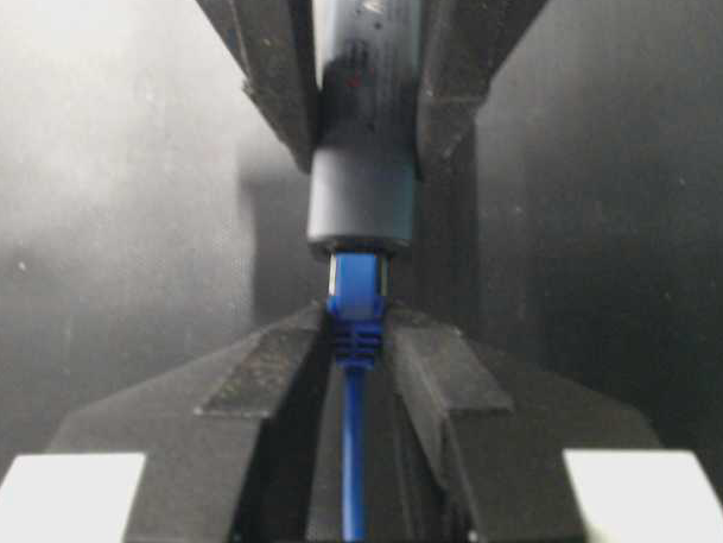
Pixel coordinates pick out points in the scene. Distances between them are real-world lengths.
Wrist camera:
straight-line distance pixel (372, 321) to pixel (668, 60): 4.6 inches
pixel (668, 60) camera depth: 8.3 inches
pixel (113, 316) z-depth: 8.1 inches
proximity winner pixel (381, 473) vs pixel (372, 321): pixel (372, 321)
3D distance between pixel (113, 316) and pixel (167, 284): 0.7 inches
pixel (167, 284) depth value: 8.2 inches
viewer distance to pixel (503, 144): 8.2 inches
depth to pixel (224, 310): 8.0 inches
